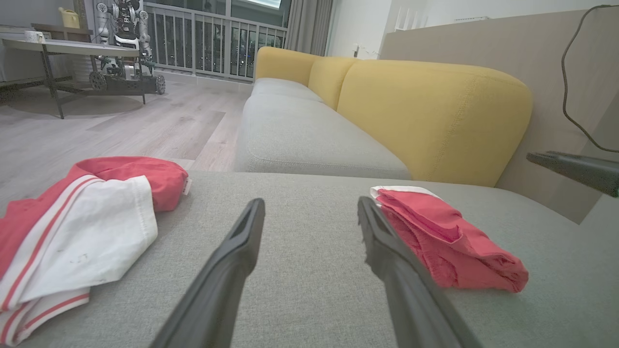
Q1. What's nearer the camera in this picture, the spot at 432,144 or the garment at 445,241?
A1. The garment at 445,241

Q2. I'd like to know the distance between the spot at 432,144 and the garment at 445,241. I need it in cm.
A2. 61 cm

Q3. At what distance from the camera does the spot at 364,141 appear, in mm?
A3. 895 mm

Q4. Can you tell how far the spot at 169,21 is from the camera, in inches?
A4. 130 in

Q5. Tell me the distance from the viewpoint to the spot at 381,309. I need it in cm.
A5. 24 cm

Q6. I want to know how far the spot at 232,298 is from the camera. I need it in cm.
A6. 7 cm

